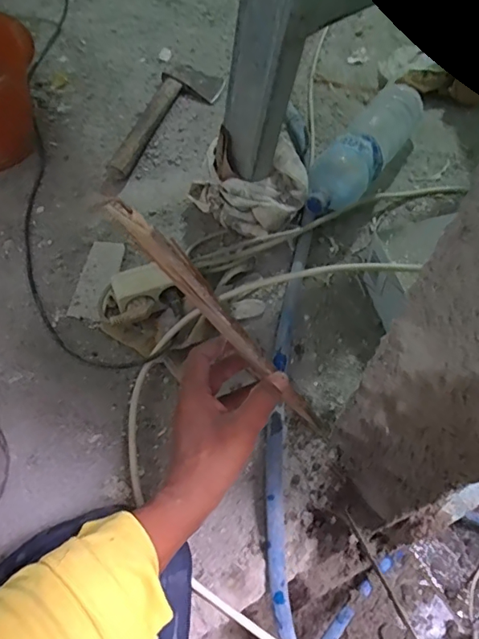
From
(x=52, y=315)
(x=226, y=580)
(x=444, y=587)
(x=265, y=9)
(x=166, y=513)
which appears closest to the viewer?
(x=166, y=513)

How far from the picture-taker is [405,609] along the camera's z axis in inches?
30.76

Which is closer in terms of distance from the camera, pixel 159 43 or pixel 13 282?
pixel 13 282

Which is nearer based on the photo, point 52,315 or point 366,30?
point 52,315

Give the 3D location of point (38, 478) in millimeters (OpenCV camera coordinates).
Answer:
(-234, 185, 549)

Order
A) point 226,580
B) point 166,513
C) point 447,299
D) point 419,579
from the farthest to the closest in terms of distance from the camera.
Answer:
point 419,579
point 226,580
point 166,513
point 447,299

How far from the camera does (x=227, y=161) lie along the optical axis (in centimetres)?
64.4

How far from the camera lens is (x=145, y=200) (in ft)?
2.491

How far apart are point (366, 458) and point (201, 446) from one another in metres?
0.179

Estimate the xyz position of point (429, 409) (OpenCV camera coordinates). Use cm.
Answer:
(13.1, 6.2, 32.6)

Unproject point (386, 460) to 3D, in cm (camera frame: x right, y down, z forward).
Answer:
(13.2, 12.6, 42.2)

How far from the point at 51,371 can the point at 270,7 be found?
0.489 metres

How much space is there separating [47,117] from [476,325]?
839mm

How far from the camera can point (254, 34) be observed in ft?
1.584

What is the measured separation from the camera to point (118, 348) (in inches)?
24.87

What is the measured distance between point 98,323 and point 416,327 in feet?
1.508

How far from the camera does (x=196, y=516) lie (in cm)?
37.3

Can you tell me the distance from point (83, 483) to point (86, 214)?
41.2 cm

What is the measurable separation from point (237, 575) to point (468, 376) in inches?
14.11

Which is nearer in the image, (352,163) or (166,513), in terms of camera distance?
(166,513)

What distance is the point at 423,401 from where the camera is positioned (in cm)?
32.9

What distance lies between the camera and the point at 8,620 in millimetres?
294

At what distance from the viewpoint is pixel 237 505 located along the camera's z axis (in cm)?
54.3
